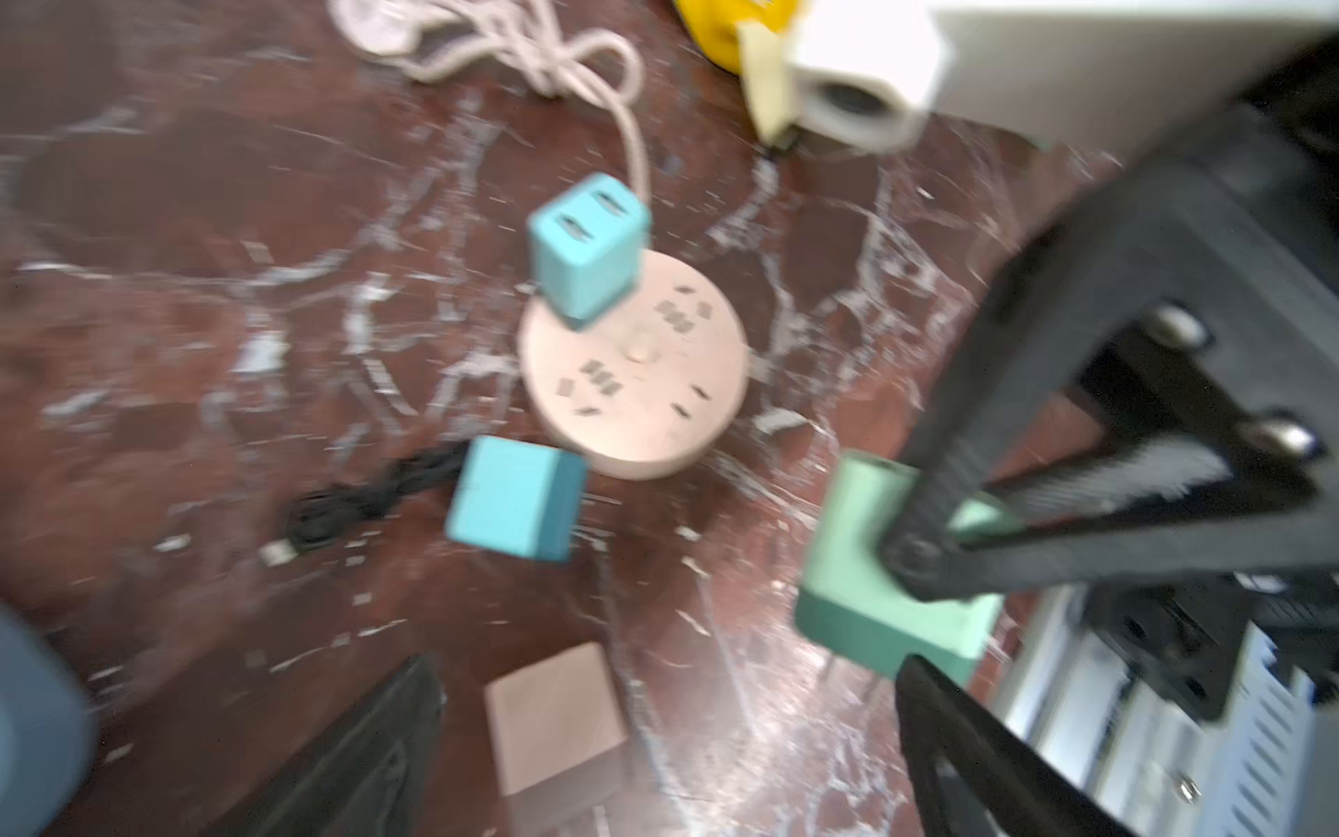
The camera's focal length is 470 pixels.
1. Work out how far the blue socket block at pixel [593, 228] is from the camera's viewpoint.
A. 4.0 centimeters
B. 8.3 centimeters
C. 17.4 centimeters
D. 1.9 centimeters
C
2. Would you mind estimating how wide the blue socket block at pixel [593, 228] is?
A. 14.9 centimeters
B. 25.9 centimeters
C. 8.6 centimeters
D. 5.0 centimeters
D
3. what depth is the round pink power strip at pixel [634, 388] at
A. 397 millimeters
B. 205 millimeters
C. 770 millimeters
B
